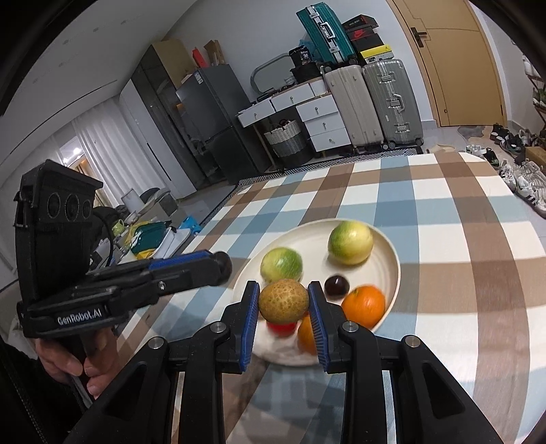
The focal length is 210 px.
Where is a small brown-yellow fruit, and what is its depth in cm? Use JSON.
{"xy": [283, 302], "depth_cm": 10.8}
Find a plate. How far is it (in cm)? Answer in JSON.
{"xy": [379, 272], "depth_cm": 20.9}
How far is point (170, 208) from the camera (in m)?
1.727
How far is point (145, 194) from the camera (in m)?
1.818
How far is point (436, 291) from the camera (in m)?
0.163
